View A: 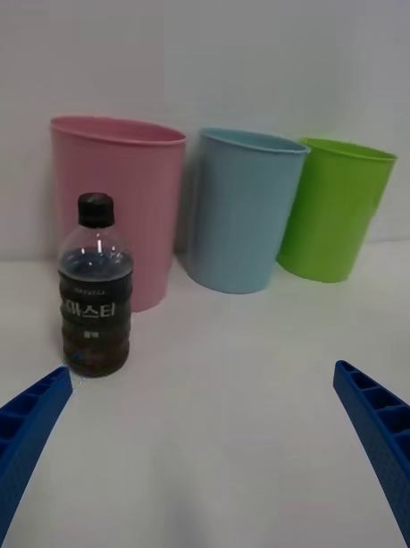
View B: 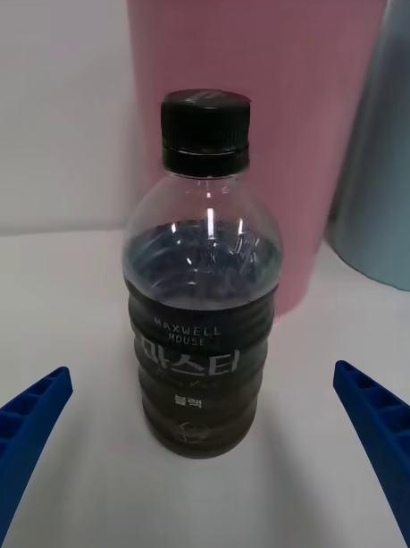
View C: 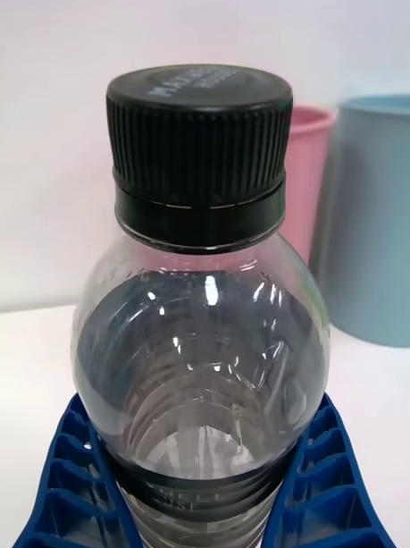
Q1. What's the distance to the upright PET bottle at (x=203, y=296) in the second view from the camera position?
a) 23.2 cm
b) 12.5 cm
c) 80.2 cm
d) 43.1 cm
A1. b

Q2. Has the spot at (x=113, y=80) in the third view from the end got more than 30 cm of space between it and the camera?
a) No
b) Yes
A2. b

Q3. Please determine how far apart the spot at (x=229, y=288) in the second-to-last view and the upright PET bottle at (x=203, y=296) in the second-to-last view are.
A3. 1.0 cm

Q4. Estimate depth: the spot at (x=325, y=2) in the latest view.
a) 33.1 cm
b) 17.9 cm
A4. a

